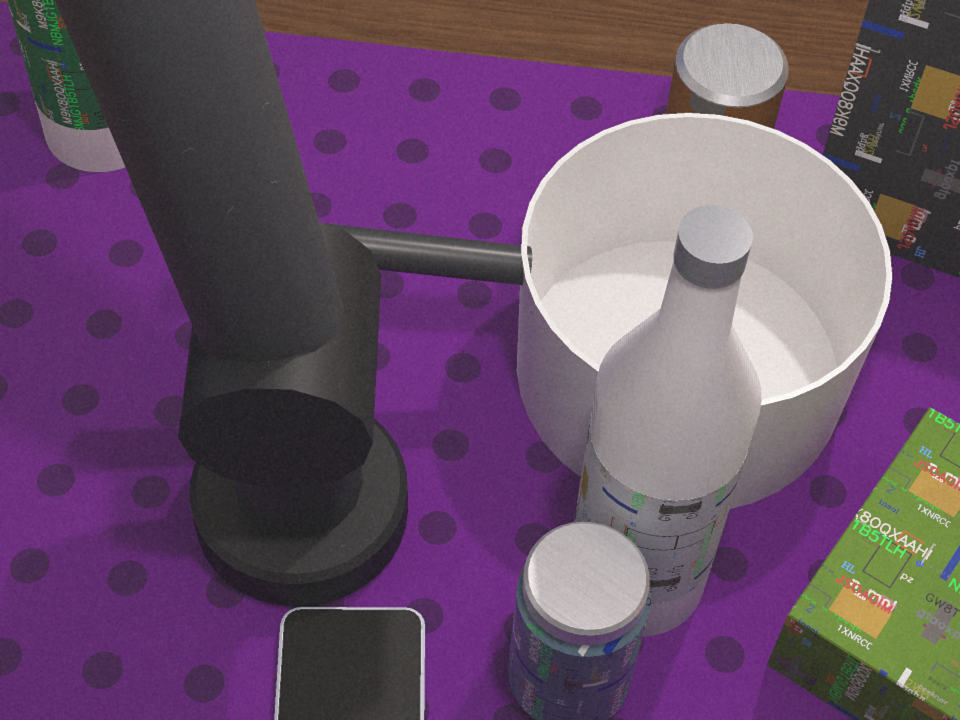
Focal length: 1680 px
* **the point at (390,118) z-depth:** 43.6 inches.
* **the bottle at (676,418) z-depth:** 29.1 inches.
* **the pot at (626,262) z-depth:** 41.0 inches.
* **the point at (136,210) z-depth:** 41.7 inches.
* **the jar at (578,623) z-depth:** 30.7 inches.
